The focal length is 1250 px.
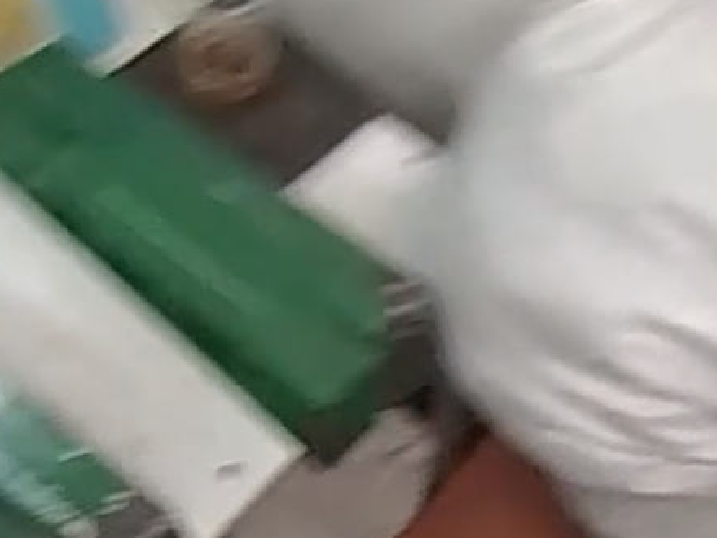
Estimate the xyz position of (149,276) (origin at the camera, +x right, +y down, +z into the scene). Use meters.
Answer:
(-0.170, 0.006, 1.017)

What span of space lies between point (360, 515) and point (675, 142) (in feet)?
3.05

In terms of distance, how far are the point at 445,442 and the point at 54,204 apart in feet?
2.26

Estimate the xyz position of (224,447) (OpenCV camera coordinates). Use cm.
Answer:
(-10.8, 14.4, 100.2)

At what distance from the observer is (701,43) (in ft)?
2.71

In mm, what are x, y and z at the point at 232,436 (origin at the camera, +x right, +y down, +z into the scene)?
(-102, 135, 1004)

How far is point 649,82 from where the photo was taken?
0.83m

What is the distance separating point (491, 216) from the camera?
902 mm

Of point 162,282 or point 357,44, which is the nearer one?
point 162,282

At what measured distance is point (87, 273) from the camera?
3.562ft

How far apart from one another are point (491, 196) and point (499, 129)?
1.92 inches

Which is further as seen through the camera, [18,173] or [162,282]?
[18,173]

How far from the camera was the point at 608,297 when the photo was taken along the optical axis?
827 mm

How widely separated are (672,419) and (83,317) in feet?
1.65

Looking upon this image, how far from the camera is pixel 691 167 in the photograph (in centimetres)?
81.9

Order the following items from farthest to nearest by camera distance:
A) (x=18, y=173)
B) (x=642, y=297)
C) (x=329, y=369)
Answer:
(x=18, y=173) → (x=329, y=369) → (x=642, y=297)

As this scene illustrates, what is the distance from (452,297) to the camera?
0.94 meters

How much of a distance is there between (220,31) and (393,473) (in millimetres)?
685

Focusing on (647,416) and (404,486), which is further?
(404,486)

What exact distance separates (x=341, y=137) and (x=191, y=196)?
191 millimetres

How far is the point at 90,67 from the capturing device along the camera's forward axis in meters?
1.19

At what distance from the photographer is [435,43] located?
150.2 centimetres

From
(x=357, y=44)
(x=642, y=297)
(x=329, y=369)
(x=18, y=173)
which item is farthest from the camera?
(x=357, y=44)
